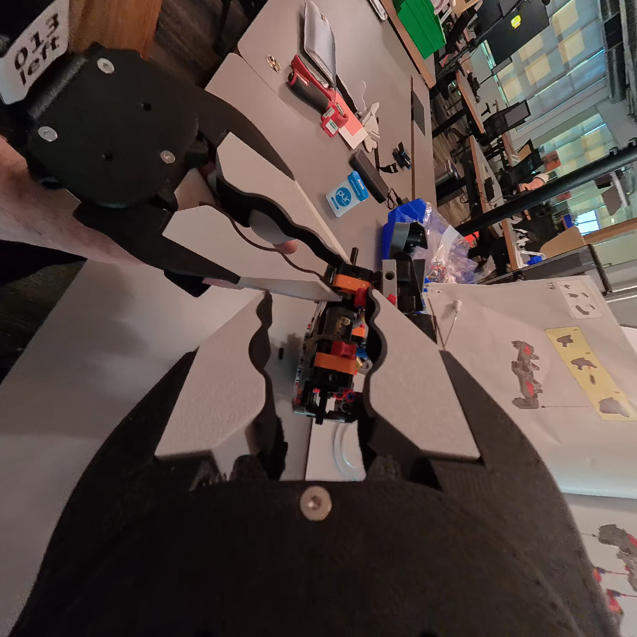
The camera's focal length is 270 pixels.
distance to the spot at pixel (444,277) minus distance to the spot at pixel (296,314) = 0.213 m
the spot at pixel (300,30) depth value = 0.645 m
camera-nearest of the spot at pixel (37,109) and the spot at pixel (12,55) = The spot at pixel (12,55)
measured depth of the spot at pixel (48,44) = 0.098 m
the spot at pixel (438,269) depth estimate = 0.603 m
